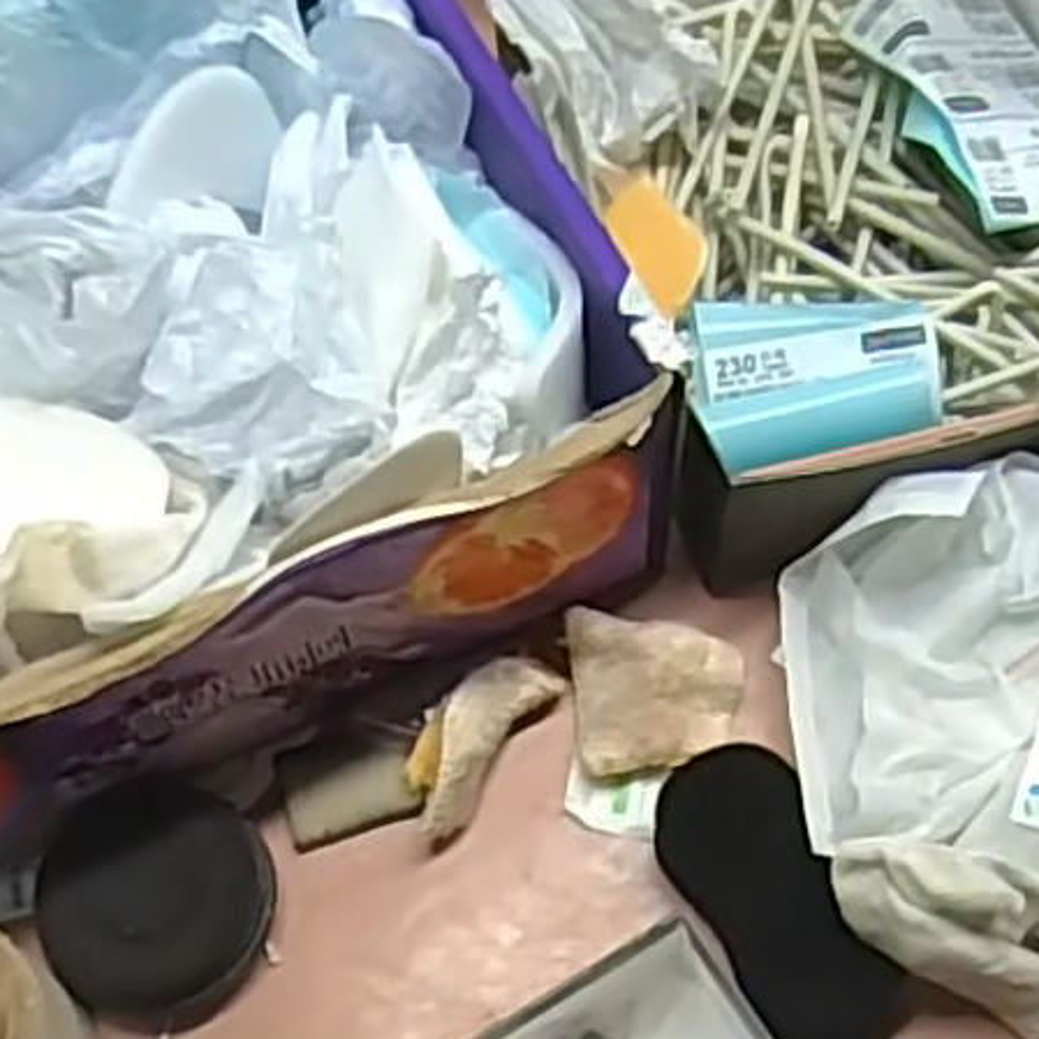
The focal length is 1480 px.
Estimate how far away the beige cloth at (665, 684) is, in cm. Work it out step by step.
Edges: (571, 692), (743, 692)
True size ~ 7.4 cm
Apparent size = 743 - 571 = 172 px
Depth = focal length * true size / apparent size = 1480 * 7.4 / 172 = 63.7 cm
